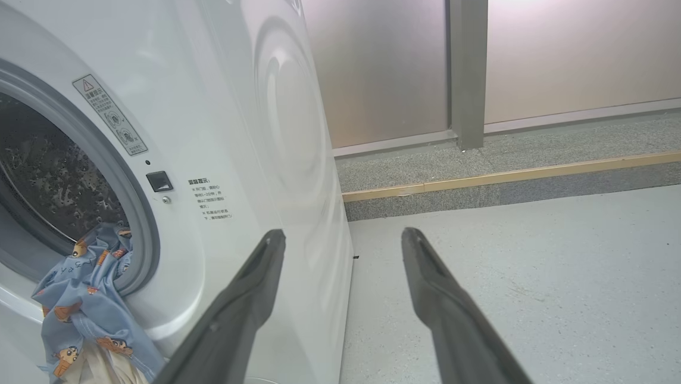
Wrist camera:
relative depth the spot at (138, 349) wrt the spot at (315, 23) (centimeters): -65.0
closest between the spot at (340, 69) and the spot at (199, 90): spot at (199, 90)
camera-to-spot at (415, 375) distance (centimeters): 55.3
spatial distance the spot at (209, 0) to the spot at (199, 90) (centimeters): 8.8
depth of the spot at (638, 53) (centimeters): 99.2
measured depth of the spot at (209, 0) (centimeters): 26.4
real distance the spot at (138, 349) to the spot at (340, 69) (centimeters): 104.9
